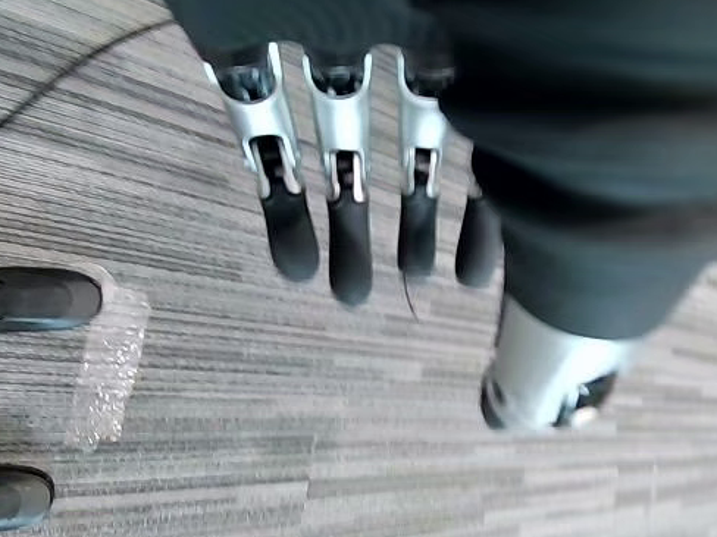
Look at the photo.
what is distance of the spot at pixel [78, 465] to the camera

21.6 inches

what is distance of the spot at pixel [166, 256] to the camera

23.3 inches

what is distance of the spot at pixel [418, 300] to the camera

29.8 inches

